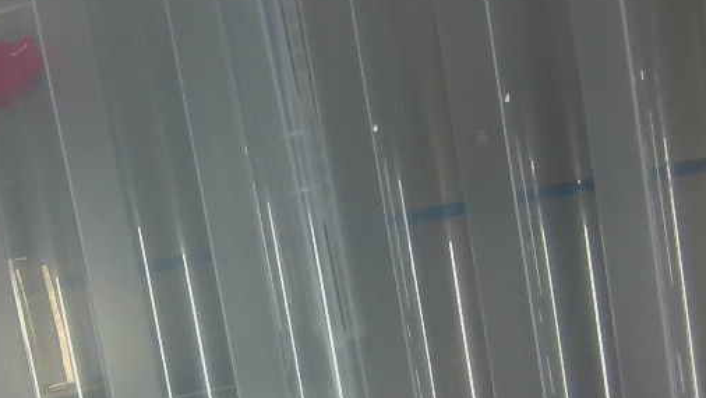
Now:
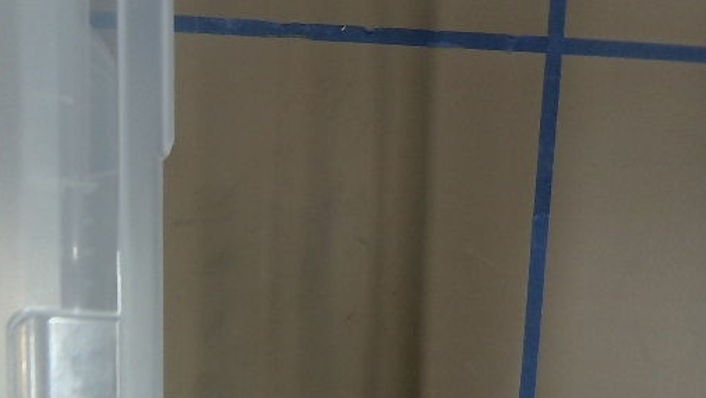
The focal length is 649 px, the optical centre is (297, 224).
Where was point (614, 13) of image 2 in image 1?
out of view
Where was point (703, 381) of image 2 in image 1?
out of view
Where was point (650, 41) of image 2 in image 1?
out of view
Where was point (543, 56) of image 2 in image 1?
out of view
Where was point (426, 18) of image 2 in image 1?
out of view
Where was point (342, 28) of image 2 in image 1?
out of view
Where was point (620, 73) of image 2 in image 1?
out of view
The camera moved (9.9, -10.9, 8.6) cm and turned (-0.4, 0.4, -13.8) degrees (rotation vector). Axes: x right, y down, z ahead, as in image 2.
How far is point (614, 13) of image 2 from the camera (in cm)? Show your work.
In image 1: out of view, so can't triangulate
Depth by eye ≈ 38.5 cm
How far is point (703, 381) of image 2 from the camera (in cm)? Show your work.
In image 1: out of view, so can't triangulate
Depth by eye ≈ 40.6 cm
